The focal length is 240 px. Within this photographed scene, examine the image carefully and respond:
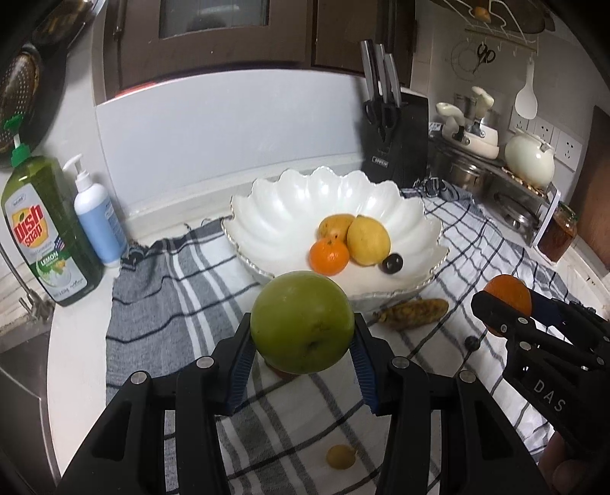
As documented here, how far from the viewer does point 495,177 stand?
1.503 ft

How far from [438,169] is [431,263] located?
17.20 inches

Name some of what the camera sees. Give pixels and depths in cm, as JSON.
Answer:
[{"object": "green apple", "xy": [301, 322], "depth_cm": 8.6}]

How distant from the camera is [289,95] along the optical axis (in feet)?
1.14

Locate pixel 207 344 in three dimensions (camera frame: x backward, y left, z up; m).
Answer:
(-0.219, 0.098, -0.089)

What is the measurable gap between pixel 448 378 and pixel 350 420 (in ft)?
0.46

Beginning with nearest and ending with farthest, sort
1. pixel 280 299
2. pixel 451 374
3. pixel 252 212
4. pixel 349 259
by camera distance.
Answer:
1. pixel 280 299
2. pixel 451 374
3. pixel 349 259
4. pixel 252 212

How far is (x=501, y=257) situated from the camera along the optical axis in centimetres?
33.5

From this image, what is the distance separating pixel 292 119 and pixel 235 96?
11.9cm

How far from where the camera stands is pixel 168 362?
0.20 metres

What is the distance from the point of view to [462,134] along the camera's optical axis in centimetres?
42.2

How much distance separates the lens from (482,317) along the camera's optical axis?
0.12 metres

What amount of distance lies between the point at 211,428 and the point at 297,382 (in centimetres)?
16.4

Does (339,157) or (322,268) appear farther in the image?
(339,157)

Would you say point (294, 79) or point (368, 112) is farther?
point (368, 112)

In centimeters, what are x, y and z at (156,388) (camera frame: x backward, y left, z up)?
(-6.1, 5.1, -4.5)

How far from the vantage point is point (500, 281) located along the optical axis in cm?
11.8

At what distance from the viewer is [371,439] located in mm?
151
